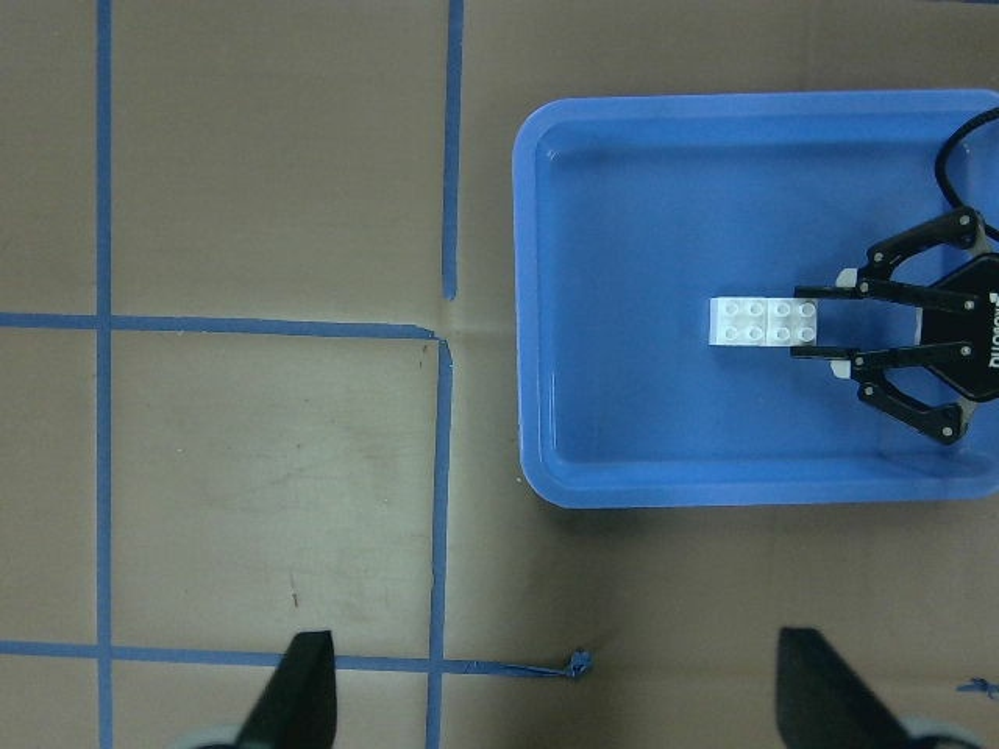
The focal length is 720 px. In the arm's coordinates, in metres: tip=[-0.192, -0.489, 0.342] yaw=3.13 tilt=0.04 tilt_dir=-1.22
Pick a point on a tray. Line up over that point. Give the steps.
Tray: pixel (661, 203)
Where the gripper would land: (530, 432)
Gap right in the picture ~ 0.091 m
Gap up in the picture ~ 0.152 m
Picture right, in the arm's axes = (cos(yaw), sin(yaw)) = (cos(3.13), sin(3.13)) = (-1.000, 0.012)
Picture up, in the arm's axes = (-sin(yaw), cos(yaw)) = (-0.012, -1.000)
Move = gap right * picture right + gap up * picture up = 0.091 * (-1.000, 0.012) + 0.152 * (-0.012, -1.000) = (-0.093, -0.151) m
Target = tip + move = (-0.192, -0.489) + (-0.093, -0.151) = (-0.285, -0.640) m
Length of the move = sqrt((-0.093)**2 + (-0.151)**2) = 0.177 m
Lined up already (within 0.02 m)? 0.177 >= 0.02, so no
